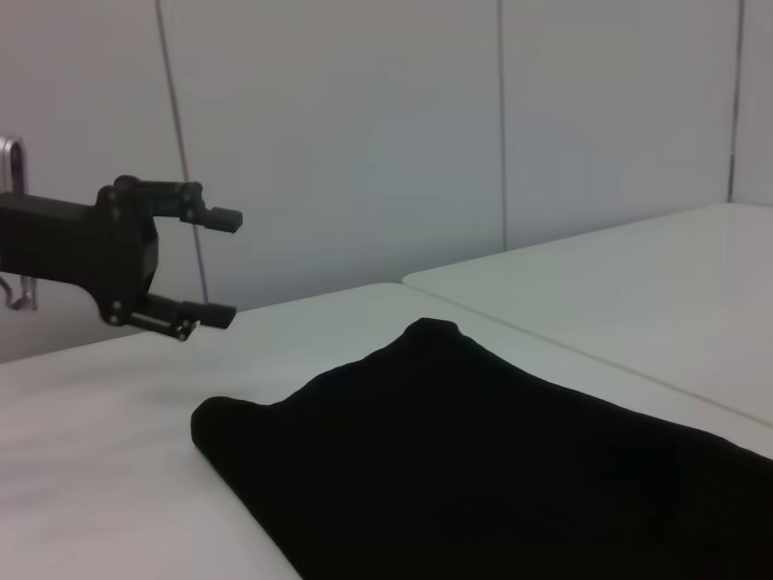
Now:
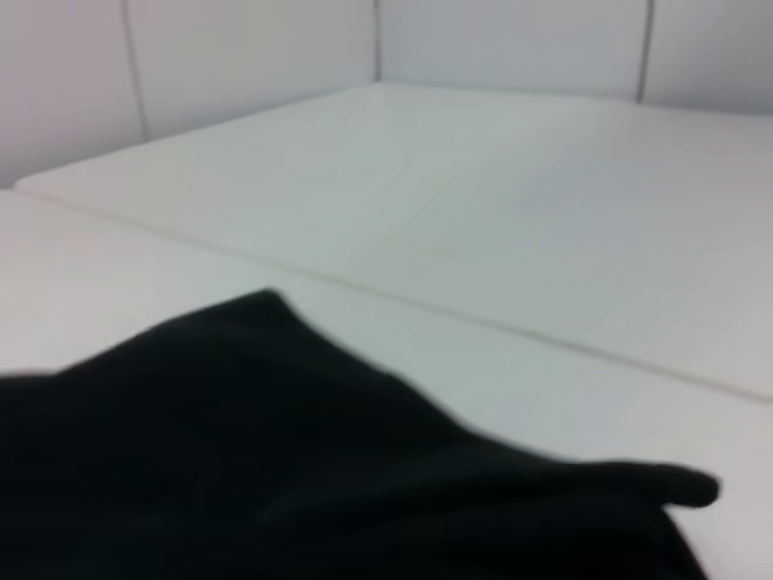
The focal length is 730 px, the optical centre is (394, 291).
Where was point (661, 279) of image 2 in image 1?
out of view
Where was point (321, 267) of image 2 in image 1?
[695, 389]
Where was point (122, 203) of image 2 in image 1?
[494, 304]
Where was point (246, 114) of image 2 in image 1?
[596, 226]
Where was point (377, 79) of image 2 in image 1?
[728, 200]
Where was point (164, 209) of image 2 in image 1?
[532, 313]
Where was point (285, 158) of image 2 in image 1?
[641, 273]
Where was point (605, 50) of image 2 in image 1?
out of view
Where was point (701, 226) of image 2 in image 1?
out of view
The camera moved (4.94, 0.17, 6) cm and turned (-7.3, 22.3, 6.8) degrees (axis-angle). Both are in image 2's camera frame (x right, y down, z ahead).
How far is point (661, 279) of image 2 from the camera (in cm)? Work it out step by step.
In image 1: out of view, so can't triangulate
Depth: about 44.9 cm
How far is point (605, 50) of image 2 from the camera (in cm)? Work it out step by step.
In image 1: out of view, so can't triangulate
Depth: about 88.8 cm
